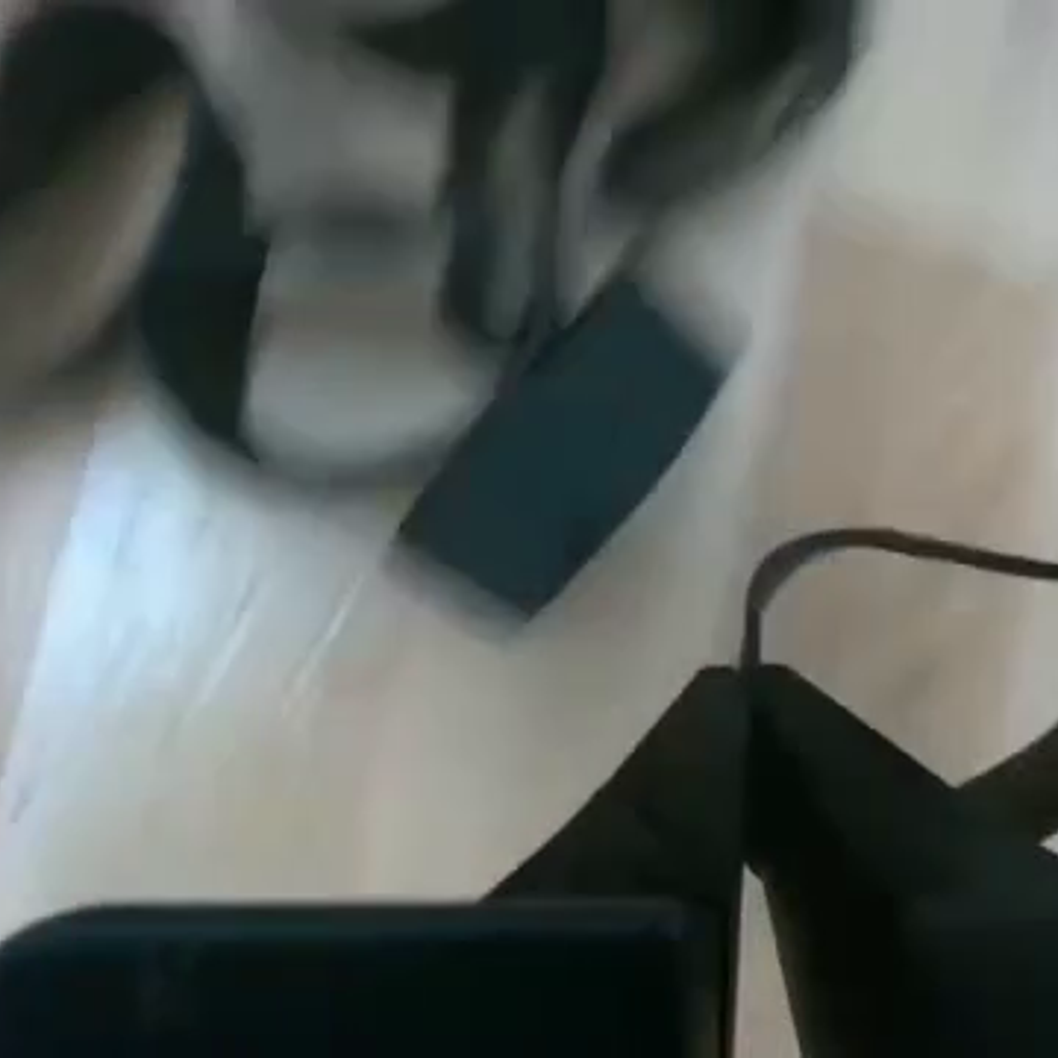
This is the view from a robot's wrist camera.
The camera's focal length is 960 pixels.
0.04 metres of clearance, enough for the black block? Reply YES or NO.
YES
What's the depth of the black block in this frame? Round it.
0.12 metres
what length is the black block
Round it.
0.04 metres
